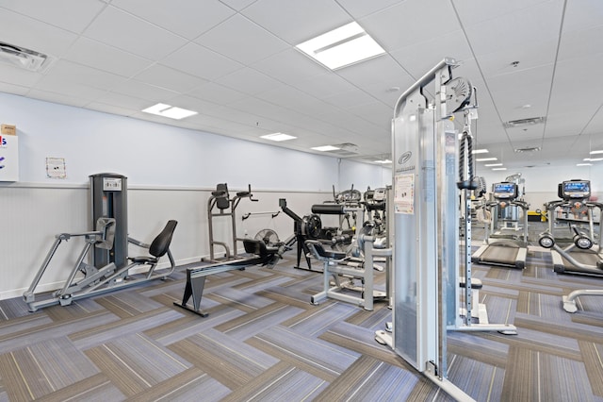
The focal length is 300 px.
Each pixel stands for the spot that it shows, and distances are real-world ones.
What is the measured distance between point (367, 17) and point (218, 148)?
178 inches

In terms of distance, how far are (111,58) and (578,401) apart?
4506 mm

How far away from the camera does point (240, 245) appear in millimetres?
6629

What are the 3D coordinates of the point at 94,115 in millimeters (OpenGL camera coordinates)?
(-3121, 1287, -4527)

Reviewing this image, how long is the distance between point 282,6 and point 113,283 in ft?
12.9

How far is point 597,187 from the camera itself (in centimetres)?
596

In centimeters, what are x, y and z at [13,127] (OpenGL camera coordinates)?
(-357, 91, -372)

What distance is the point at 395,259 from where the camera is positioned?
229 cm

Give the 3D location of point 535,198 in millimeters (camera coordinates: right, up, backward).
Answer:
(5732, 58, -7344)

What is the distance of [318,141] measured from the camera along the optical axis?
7.03m

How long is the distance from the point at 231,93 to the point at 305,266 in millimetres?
3174

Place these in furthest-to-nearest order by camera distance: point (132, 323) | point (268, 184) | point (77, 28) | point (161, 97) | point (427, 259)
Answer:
point (268, 184) → point (161, 97) → point (132, 323) → point (77, 28) → point (427, 259)

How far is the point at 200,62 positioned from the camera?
9.98ft

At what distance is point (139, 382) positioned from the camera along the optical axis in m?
2.06

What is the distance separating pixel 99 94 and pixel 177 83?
45.8 inches

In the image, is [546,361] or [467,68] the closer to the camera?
[546,361]

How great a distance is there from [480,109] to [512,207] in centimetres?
589

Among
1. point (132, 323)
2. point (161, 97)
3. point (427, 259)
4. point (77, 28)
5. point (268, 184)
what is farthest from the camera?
point (268, 184)

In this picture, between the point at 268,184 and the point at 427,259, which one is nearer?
the point at 427,259

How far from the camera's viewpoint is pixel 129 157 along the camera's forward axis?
16.1 ft

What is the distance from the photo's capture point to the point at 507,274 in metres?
4.77

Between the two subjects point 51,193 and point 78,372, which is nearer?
point 78,372

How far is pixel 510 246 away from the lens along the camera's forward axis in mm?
6391
